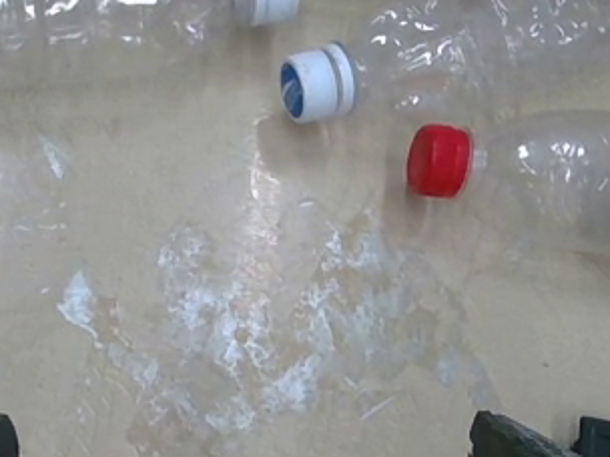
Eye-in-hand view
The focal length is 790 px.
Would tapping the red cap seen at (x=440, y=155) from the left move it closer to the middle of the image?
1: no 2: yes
1: no
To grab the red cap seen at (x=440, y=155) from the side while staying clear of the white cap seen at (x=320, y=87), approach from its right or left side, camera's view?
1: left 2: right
2: right
